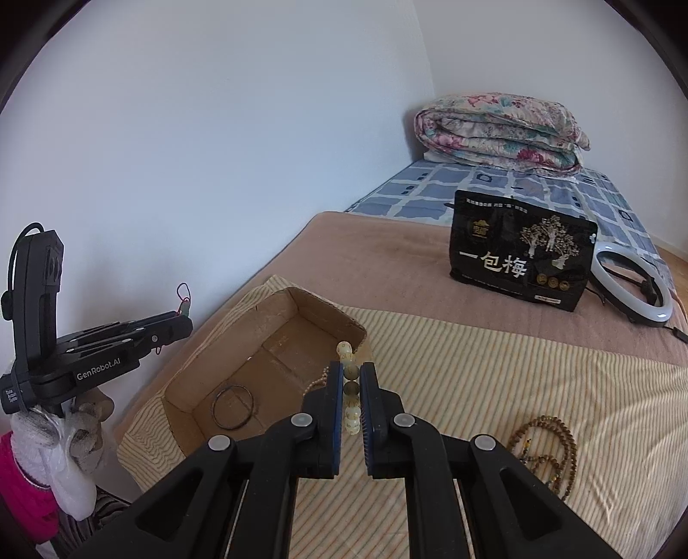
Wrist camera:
does the camera sit more than 50 cm from the box seen at 267,326
=> nope
How much farther than the striped cloth seen at 473,366 is the folded quilt seen at 499,128 from the camera? Use cm.
=> 44.6 cm
How much more distant from the viewpoint is point 401,160 than the black snack bag seen at 522,254? Use cm.
=> 65.6 cm
